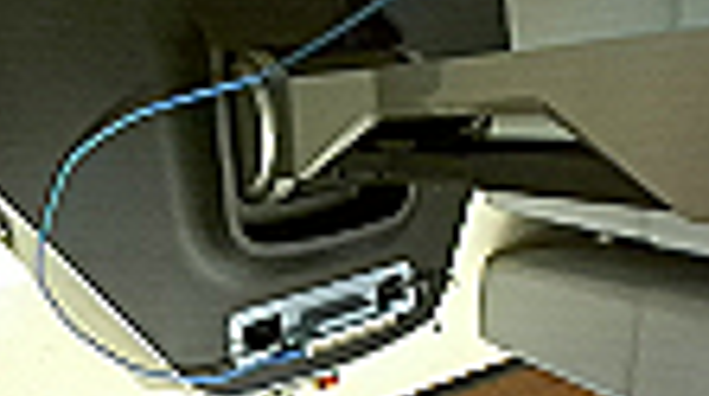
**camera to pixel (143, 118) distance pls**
45.6 centimetres.

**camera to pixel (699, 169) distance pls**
21.4 centimetres.

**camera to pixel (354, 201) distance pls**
63.8 centimetres.

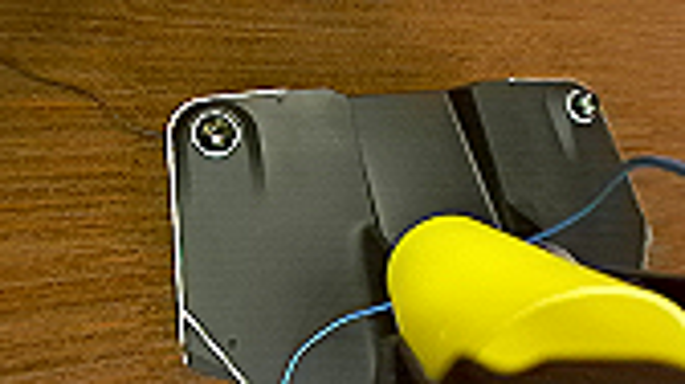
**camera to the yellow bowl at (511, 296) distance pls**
14.4 centimetres.

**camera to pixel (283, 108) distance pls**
46.2 centimetres.

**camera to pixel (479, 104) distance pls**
54.2 centimetres.

